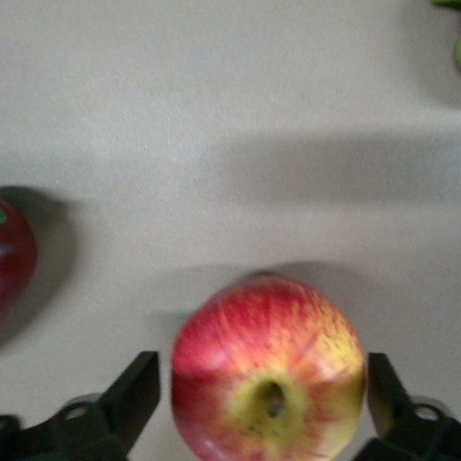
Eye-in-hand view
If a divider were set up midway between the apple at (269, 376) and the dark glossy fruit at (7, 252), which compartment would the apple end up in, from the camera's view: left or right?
right
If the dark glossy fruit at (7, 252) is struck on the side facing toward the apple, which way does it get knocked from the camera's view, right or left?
left
